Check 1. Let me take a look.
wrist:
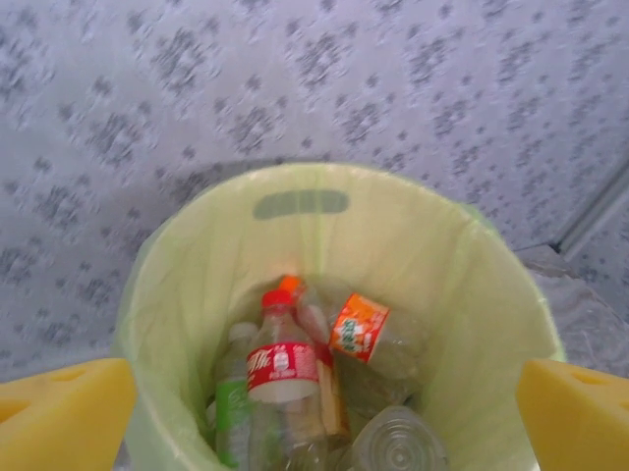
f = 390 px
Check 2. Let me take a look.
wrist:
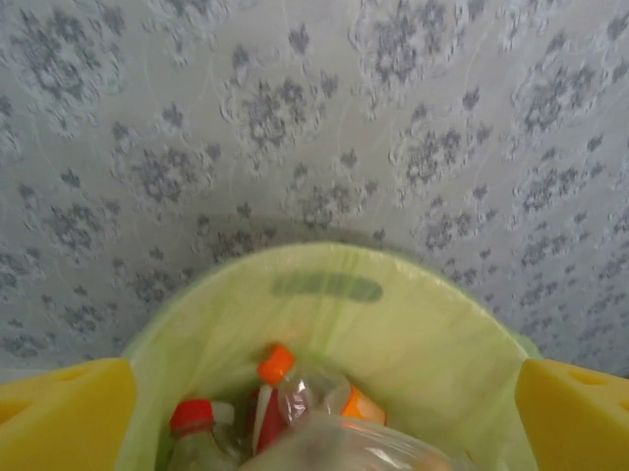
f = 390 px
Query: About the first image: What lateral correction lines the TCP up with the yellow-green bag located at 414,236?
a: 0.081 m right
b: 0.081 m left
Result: a
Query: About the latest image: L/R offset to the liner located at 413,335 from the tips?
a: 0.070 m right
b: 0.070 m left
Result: a
